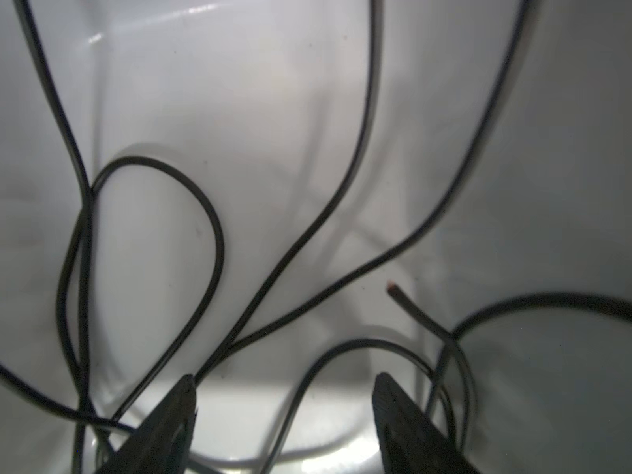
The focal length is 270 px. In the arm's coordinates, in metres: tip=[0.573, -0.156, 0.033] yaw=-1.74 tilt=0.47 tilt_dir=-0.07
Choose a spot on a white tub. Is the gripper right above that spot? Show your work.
White tub: at (192, 81)
Spot straight below the gripper: (283, 375)
Error right in the picture ≈ -0.033 m
Error up in the picture ≈ 0.106 m
Picture right, in the arm's axes = (cos(yaw), sin(yaw)) = (cos(-1.74), sin(-1.74)) = (-0.168, -0.986)
Picture up, in the arm's axes = (-sin(yaw), cos(yaw)) = (0.986, -0.168)
Move = error right × picture right + error up × picture up = -0.033 × (-0.168, -0.986) + 0.106 × (0.986, -0.168) = (0.110, 0.015) m
New position = tip + move = (0.573, -0.156) + (0.110, 0.015) = (0.683, -0.141) m
Distance to move = √(0.110² + 0.015²) = 0.111 m
Lined up (within 0.02 m)? 0.111 ≥ 0.02, so no
